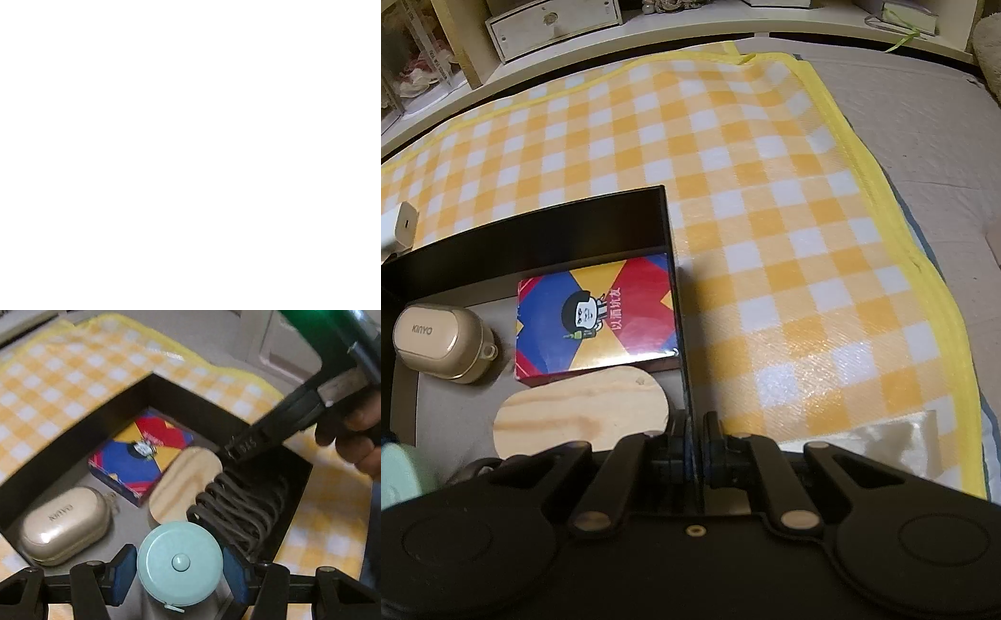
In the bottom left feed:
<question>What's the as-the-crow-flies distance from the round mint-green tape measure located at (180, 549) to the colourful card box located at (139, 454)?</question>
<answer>139 millimeters</answer>
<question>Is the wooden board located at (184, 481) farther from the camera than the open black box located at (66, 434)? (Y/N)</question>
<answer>Y</answer>
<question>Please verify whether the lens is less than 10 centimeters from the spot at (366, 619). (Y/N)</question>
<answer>Y</answer>
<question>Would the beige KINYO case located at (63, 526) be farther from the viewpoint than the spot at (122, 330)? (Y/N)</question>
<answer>N</answer>
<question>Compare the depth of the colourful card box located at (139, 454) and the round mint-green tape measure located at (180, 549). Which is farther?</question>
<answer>the colourful card box</answer>
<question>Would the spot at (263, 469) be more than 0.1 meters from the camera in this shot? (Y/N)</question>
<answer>Y</answer>
